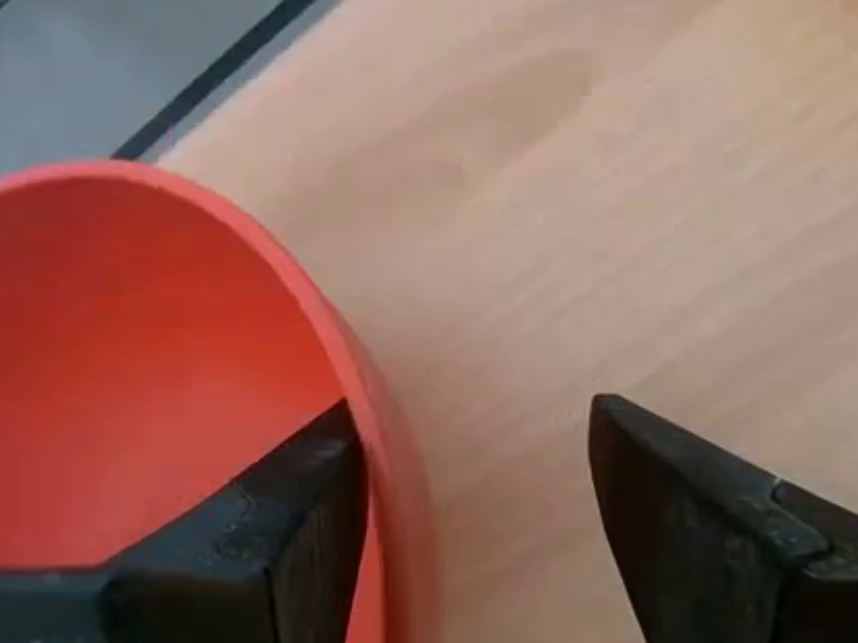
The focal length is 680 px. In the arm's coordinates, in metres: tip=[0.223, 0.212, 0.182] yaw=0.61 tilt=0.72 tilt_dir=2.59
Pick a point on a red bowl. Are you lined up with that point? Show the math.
Red bowl: at (51, 388)
Going straight down, the gripper lands at: (540, 452)
Error right in the picture ≈ -0.110 m
Error up in the picture ≈ 0.016 m
Picture right, in the arm's axes = (cos(yaw), sin(yaw)) = (cos(0.61), sin(0.61)) = (0.820, 0.573)
Picture up, in the arm's axes = (-sin(yaw), cos(yaw)) = (-0.573, 0.820)
Move = error right × picture right + error up × picture up = -0.110 × (0.820, 0.573) + 0.016 × (-0.573, 0.820) = (-0.099, -0.050) m
New position = tip + move = (0.223, 0.212) + (-0.099, -0.050) = (0.124, 0.162) m
Length of the move = √((-0.099)² + (-0.050)²) = 0.111 m
Lined up (within 0.02 m)? 0.111 ≥ 0.02, so no
